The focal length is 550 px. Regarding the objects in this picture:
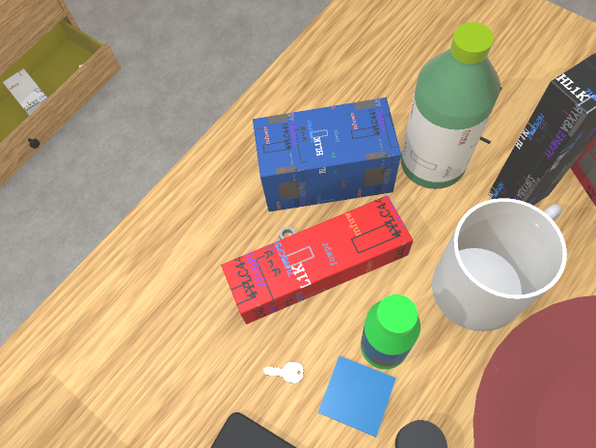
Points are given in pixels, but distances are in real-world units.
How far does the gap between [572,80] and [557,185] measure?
0.620ft

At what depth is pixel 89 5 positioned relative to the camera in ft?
5.793

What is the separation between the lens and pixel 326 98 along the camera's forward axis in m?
0.640

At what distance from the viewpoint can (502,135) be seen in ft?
1.989

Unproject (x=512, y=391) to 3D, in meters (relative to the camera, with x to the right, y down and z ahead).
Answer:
(0.188, 0.147, 0.484)

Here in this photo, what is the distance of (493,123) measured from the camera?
613 mm

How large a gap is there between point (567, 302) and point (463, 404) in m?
0.132

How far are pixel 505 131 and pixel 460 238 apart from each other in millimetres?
168

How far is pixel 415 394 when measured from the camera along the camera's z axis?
499 mm

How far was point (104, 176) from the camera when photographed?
1495 mm

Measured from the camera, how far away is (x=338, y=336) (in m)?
0.525

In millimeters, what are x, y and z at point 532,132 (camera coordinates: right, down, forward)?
(194, -75, 464)

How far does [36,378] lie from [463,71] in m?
0.480

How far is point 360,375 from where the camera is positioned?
505mm
